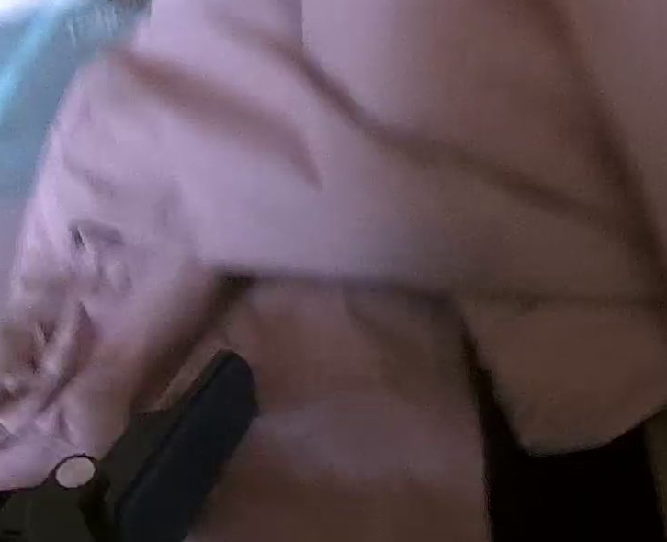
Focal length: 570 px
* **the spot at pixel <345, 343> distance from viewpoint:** 13.0cm
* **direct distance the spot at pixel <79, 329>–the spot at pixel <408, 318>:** 7.9cm
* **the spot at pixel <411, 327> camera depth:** 13.2cm
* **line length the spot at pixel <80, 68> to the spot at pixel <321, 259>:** 19.4cm
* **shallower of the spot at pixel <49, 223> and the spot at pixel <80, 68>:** the spot at pixel <49, 223>
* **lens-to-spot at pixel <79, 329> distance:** 12.4cm
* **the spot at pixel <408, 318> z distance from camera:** 13.3cm
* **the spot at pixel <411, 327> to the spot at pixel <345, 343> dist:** 1.6cm
